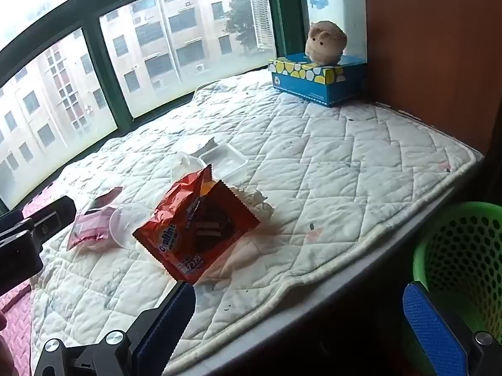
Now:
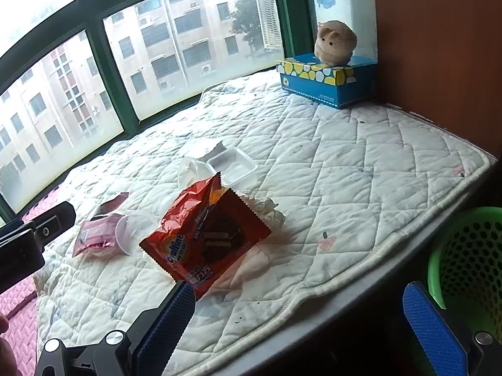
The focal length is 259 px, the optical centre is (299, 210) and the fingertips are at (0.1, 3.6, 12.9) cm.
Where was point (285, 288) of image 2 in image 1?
[273, 276]
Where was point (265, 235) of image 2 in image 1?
[254, 225]
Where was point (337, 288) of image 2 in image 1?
[323, 276]
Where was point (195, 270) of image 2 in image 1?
[187, 259]
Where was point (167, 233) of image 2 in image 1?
[159, 223]
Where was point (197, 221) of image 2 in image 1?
[188, 211]
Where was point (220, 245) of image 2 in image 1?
[210, 234]
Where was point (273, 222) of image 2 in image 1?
[262, 213]
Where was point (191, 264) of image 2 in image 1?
[182, 253]
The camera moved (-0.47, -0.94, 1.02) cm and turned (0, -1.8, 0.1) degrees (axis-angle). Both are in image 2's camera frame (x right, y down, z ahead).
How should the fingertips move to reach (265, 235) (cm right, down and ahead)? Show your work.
In image 1: (254, 225)
Lens distortion: small
Corrected for the turn = (254, 225) rotated by (0, 1.8, -0.1) degrees = (262, 225)
Shift in y = 225 - 235 = -10 px
Pixels from centre = 225 - 210 = 15 px
Depth = (focal length · move down - pixels from centre · move ahead) / shift = (259 · (-0.94) - 15 · 1.02) / (-10) = (-243.46 - 15.3) / (-10) = -258.76 / (-10) = 25.9 cm
Right of the camera = (x - centre x) · depth / focal length = (265 - 299) · 25.9 / 259 = -3.4 cm
Down from the camera = (y - centre y) · depth / focal length = (235 - 210) · 25.9 / 259 = 2.5 cm
Offset = (right, down, depth) - fingertips = (-3.4, 2.5, 25.9) - (0.1, 3.6, 12.9) = (-3.5, -1.1, 13.0) cm
Between the fingers? no
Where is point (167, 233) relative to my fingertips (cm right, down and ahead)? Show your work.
In image 1: (159, 223)
Lens distortion: too large to triangulate
Depth by eye ≈ 22.7 cm
Right of the camera ≈ -12.8 cm
Down from the camera ≈ 2.3 cm
Offset = (right, down, depth) - fingertips = (-12.8, 2.3, 22.7) - (0.1, 3.6, 12.9) = (-12.9, -1.3, 9.8) cm
Between the fingers? no
